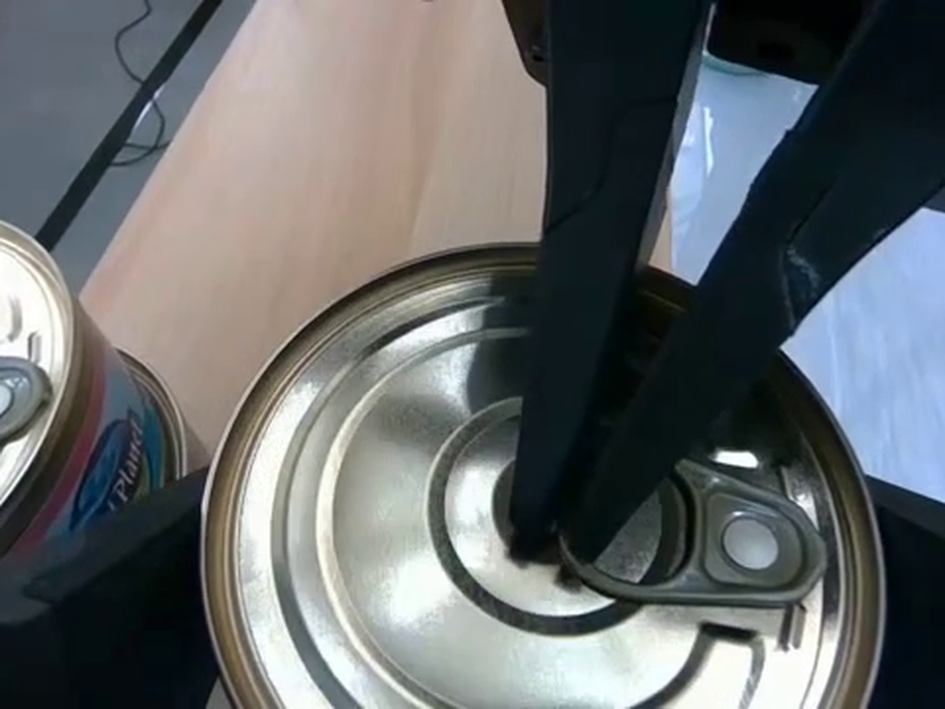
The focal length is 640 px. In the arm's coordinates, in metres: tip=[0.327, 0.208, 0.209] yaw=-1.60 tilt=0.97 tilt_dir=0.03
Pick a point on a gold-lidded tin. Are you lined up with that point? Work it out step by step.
Gold-lidded tin: at (359, 491)
Where the gripper would land if lowered vertically: (521, 473)
Gap right in the picture ≈ -0.023 m
Gap up in the picture ≈ -0.012 m
Picture right, in the arm's axes = (cos(yaw), sin(yaw)) = (cos(-1.60), sin(-1.60)) = (-0.029, -1.000)
Picture up, in the arm's axes = (-sin(yaw), cos(yaw)) = (1.000, -0.029)
Move = gap right * picture right + gap up * picture up = -0.023 * (-0.029, -1.000) + (-0.012) * (1.000, -0.029) = (-0.011, 0.023) m
New position = tip + move = (0.327, 0.208) + (-0.011, 0.023) = (0.316, 0.231) m
Length of the move = sqrt((-0.011)^2 + 0.023^2) = 0.025 m
Lined up (within 0.02 m)? 0.025 >= 0.02, so no
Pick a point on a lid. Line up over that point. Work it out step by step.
Lid: at (457, 542)
Where the gripper would land if lowered vertically: (521, 473)
Gap right in the picture ≈ -0.009 m
Gap up in the picture ≈ -0.018 m
Picture right, in the arm's axes = (cos(yaw), sin(yaw)) = (cos(-1.60), sin(-1.60)) = (-0.029, -1.000)
Picture up, in the arm's axes = (-sin(yaw), cos(yaw)) = (1.000, -0.029)
Move = gap right * picture right + gap up * picture up = -0.009 * (-0.029, -1.000) + (-0.018) * (1.000, -0.029) = (-0.018, 0.010) m
New position = tip + move = (0.327, 0.208) + (-0.018, 0.010) = (0.309, 0.218) m
Length of the move = sqrt((-0.018)^2 + 0.010^2) = 0.021 m
Already lined up (within 0.02 m)? 0.021 >= 0.02, so no
